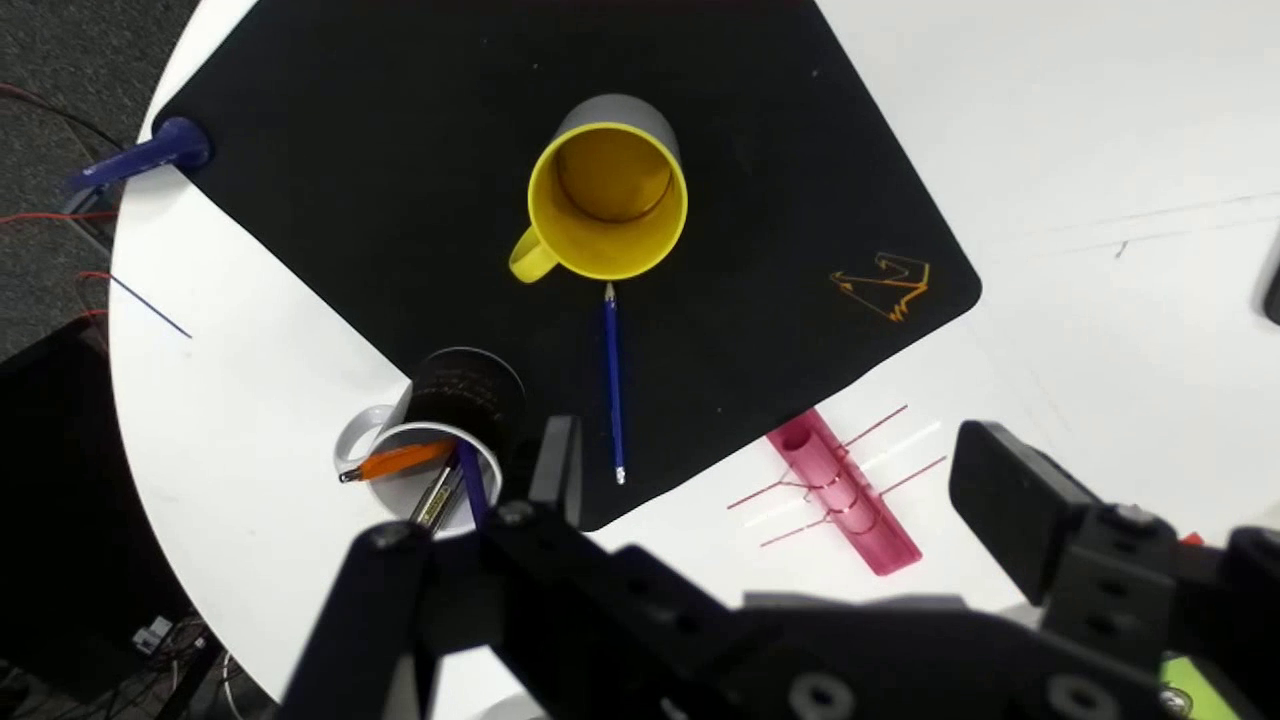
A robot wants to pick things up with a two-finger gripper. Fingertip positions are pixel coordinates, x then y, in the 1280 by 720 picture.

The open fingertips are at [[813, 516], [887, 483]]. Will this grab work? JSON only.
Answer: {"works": true}

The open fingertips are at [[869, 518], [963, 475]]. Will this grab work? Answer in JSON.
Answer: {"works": false, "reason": "finger_hits_object"}

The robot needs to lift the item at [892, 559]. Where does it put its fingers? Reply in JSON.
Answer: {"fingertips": [[817, 516], [883, 484]]}

